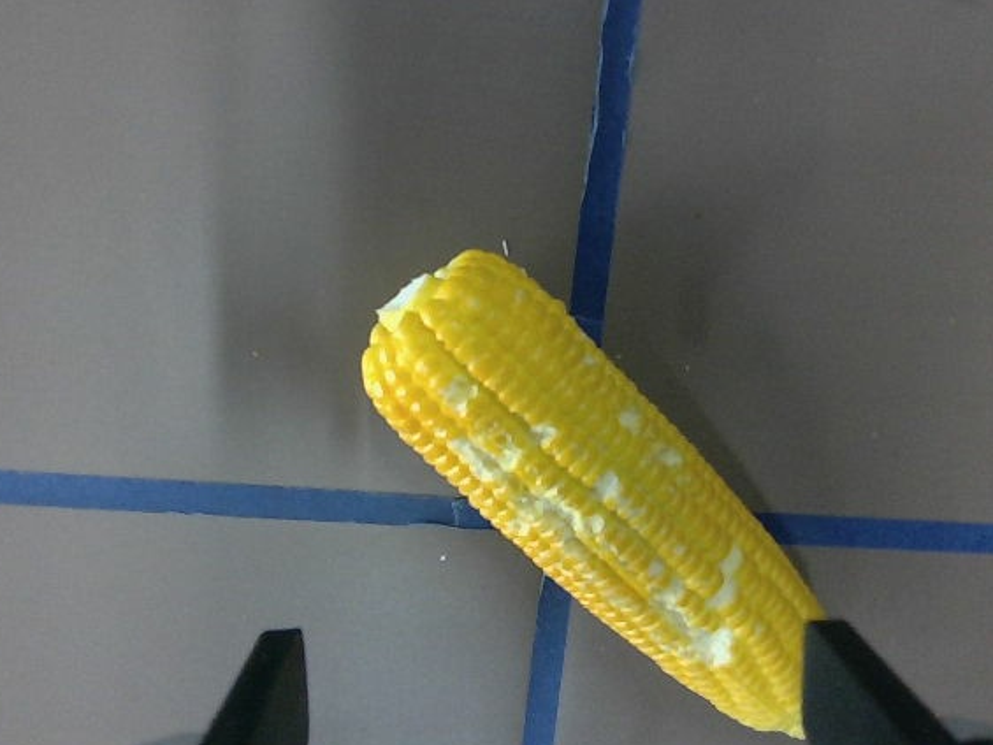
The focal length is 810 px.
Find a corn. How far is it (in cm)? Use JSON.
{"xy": [482, 373], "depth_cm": 17.8}
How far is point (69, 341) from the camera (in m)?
0.222
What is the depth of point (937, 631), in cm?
25.7
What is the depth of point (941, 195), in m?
0.230
